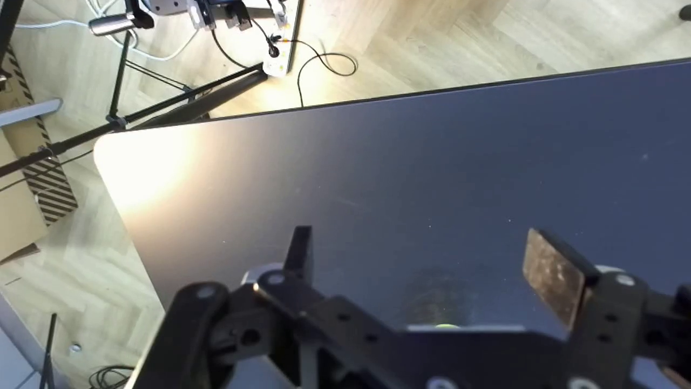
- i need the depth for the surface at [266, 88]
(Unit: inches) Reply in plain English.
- The depth of the surface at [266, 88] is 52.5 inches.
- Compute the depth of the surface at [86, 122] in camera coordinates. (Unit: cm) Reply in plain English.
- The camera sees the surface at [86, 122] at a depth of 155.6 centimeters.
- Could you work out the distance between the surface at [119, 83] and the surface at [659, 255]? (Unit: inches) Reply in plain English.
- The distance from the surface at [119, 83] to the surface at [659, 255] is 57.9 inches.
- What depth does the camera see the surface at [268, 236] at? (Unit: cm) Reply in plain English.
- Measured from the camera, the surface at [268, 236] is 71.1 centimeters away.
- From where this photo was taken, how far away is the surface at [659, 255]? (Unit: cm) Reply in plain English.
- In camera coordinates, the surface at [659, 255] has a depth of 59.9 centimeters.
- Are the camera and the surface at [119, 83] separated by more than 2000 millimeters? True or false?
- False
